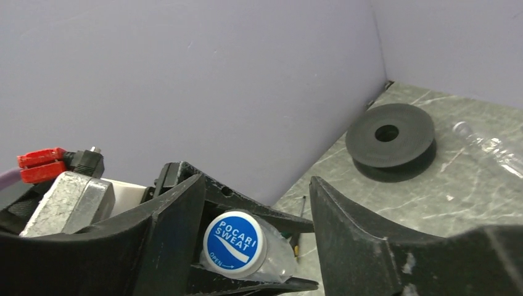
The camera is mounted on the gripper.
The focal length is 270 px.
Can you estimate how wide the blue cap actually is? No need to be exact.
Around 0.03 m.
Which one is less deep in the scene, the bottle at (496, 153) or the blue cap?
The blue cap.
